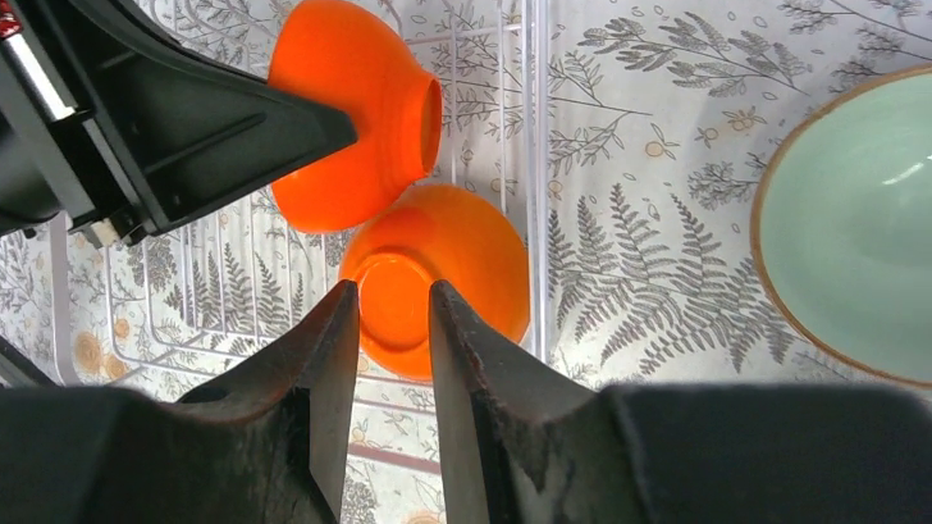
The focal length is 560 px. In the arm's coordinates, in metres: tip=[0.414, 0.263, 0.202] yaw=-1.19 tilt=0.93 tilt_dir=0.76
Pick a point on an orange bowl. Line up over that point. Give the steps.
Orange bowl: at (343, 63)
Spot straight below the gripper: (545, 242)
Error right in the picture ≈ -0.053 m
Error up in the picture ≈ 0.079 m
Picture right, in the arm's axes = (cos(yaw), sin(yaw)) = (cos(-1.19), sin(-1.19)) = (0.372, -0.928)
Picture up, in the arm's axes = (-sin(yaw), cos(yaw)) = (0.928, 0.372)
Move = error right × picture right + error up × picture up = -0.053 × (0.372, -0.928) + 0.079 × (0.928, 0.372) = (0.054, 0.079) m
Target = tip + move = (0.414, 0.263) + (0.054, 0.079) = (0.468, 0.342) m
Distance to move = √(0.054² + 0.079²) = 0.096 m
Lined up before the move (within 0.02 m)? 0.096 ≥ 0.02, so no
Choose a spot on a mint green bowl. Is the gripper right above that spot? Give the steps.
Mint green bowl: at (844, 194)
Spot straight below the gripper: (545, 242)
Error right in the picture ≈ 0.136 m
Error up in the picture ≈ 0.026 m
Picture right, in the arm's axes = (cos(yaw), sin(yaw)) = (cos(-1.19), sin(-1.19)) = (0.372, -0.928)
Picture up, in the arm's axes = (-sin(yaw), cos(yaw)) = (0.928, 0.372)
Move = error right × picture right + error up × picture up = 0.136 × (0.372, -0.928) + 0.026 × (0.928, 0.372) = (0.075, -0.117) m
Target = tip + move = (0.414, 0.263) + (0.075, -0.117) = (0.489, 0.146) m
Distance to move = √(0.075² + (-0.117)²) = 0.139 m
Lined up (within 0.02 m)? 0.139 ≥ 0.02, so no
